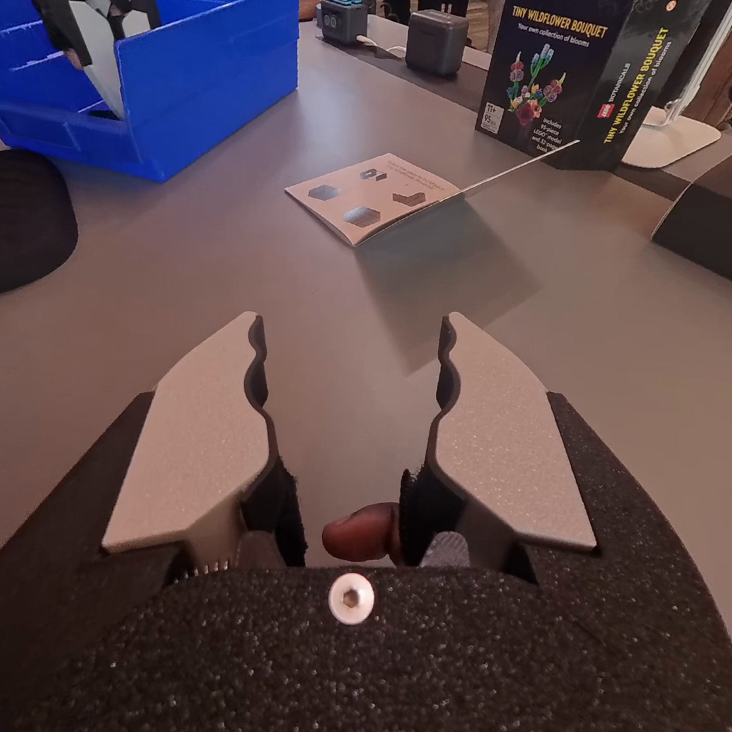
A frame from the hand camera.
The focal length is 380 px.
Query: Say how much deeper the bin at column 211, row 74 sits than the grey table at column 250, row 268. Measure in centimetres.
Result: 5.5 cm.
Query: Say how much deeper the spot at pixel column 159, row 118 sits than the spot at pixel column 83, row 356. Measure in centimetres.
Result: 7.3 cm.
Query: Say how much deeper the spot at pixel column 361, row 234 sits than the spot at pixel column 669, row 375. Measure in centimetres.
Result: 6.1 cm.
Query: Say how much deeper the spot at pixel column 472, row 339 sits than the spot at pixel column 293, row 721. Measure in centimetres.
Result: 6.8 cm.
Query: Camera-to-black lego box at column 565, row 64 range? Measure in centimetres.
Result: 30.0 cm.
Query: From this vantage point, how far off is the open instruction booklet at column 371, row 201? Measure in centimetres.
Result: 30.2 cm.
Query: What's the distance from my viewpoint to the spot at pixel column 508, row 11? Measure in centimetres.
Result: 31.3 cm.
